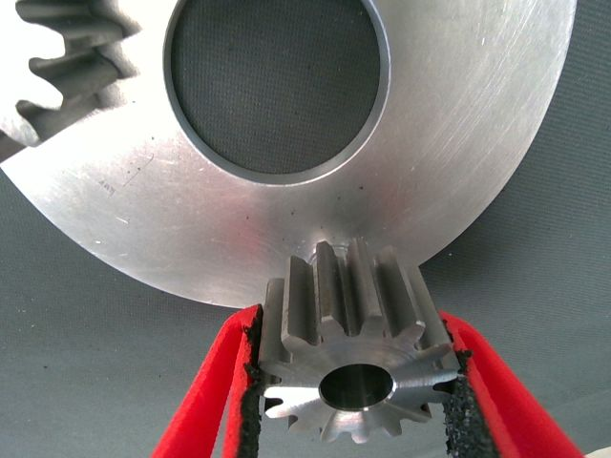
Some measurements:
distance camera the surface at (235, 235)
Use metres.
0.104 m

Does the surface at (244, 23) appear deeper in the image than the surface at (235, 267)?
No

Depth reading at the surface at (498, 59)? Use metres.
0.087 m

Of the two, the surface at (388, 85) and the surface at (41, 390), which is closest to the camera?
The surface at (388, 85)

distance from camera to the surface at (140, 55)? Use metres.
0.078 m

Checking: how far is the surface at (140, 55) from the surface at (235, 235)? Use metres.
0.049 m

